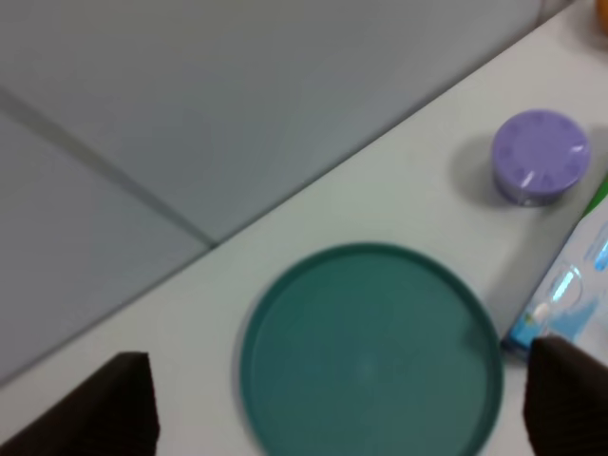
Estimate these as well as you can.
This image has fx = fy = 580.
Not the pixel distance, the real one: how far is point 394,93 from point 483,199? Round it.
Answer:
12cm
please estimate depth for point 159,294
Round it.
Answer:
52cm
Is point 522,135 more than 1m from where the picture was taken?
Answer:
no
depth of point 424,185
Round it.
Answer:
50cm
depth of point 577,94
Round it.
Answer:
50cm
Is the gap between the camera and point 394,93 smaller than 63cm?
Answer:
yes
